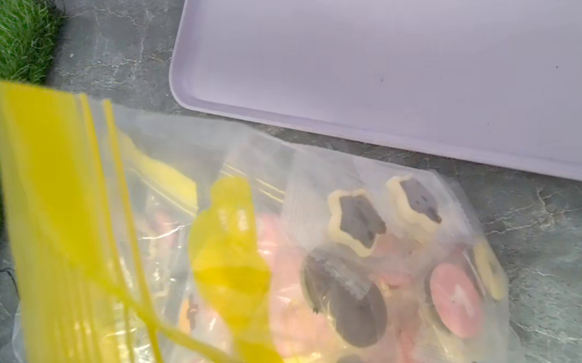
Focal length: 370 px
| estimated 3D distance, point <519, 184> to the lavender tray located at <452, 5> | 4.8 inches |
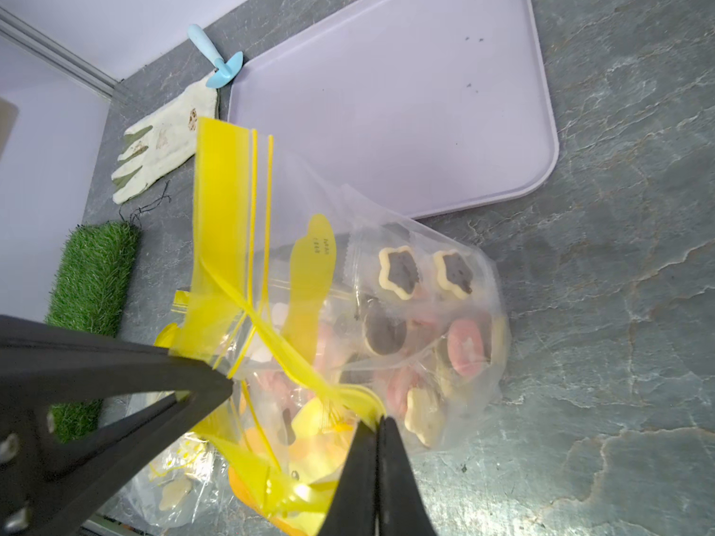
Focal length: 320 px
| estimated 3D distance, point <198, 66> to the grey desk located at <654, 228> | 25.8 inches |
